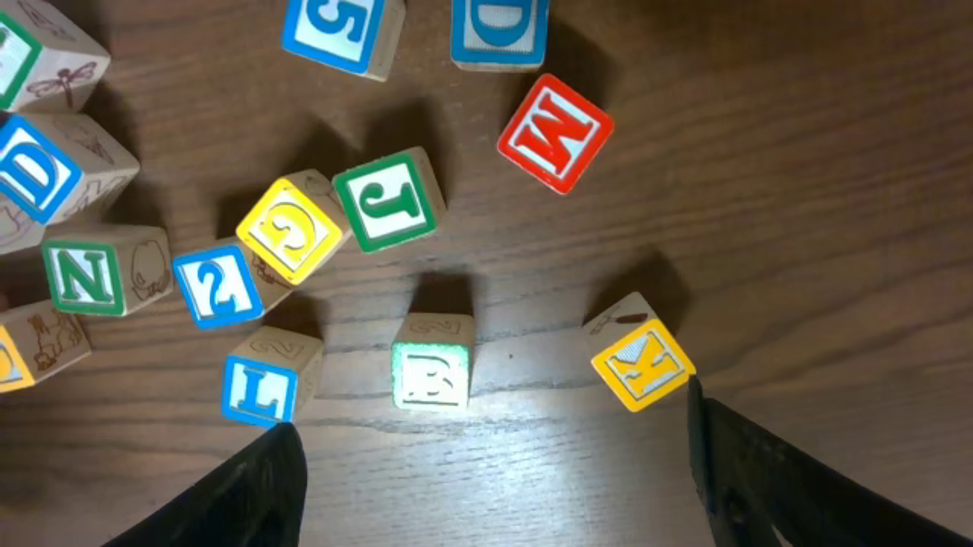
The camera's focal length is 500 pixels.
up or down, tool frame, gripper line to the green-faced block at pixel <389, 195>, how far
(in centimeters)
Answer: 2.3 up
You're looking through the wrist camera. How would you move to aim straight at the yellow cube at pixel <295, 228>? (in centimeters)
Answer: 6.9 to the left; 1.1 up
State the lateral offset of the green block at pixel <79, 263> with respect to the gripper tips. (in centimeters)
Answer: 15.6 to the left
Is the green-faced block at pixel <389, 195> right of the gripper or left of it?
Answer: left
